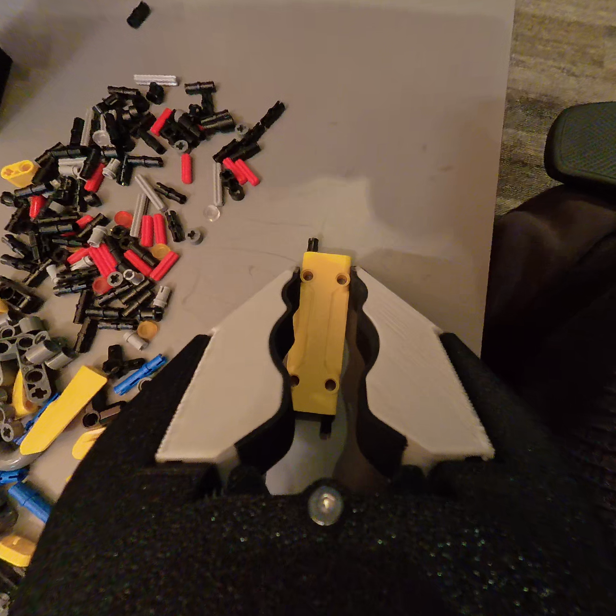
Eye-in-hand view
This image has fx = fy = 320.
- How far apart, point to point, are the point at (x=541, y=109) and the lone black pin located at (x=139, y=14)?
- Roughly 126.8 centimetres.
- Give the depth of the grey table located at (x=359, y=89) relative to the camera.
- Roughly 17.7 centimetres.
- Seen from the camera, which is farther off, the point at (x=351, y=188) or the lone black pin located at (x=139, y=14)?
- The lone black pin located at (x=139, y=14).
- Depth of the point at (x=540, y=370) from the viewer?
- Roughly 16.5 centimetres.
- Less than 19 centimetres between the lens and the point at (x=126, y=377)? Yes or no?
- Yes.
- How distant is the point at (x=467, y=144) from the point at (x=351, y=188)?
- Roughly 6.9 centimetres.
